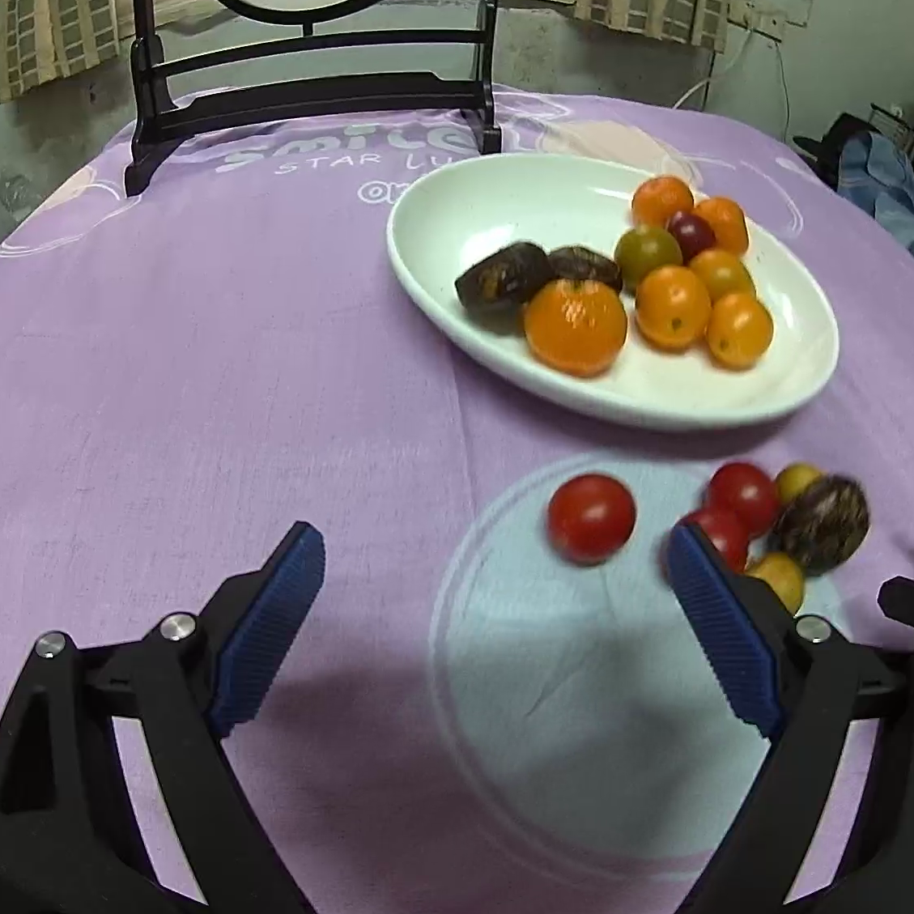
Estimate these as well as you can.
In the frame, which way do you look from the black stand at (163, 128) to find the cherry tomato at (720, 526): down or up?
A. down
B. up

A

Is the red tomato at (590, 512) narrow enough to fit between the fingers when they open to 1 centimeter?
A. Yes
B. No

B

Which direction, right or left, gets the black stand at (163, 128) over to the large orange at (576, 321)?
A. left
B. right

B

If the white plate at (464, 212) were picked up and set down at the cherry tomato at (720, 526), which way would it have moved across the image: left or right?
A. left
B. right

B

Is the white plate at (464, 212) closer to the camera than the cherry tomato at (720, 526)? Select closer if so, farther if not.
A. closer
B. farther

B

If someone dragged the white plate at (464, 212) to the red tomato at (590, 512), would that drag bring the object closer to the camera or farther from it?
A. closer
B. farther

A

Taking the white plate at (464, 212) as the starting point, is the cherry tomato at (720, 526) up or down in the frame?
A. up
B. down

B

